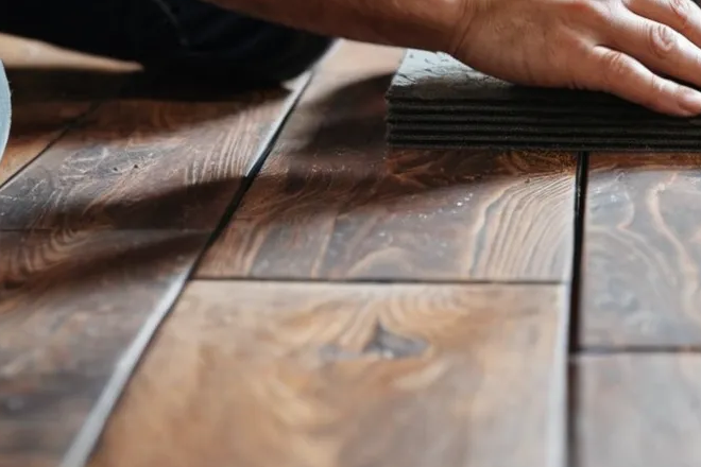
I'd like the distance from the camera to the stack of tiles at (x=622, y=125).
111.8 cm
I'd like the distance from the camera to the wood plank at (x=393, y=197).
107.6 cm
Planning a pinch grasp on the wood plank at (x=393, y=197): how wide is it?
18.5 cm
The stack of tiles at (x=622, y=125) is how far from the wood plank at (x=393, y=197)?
15.1 cm
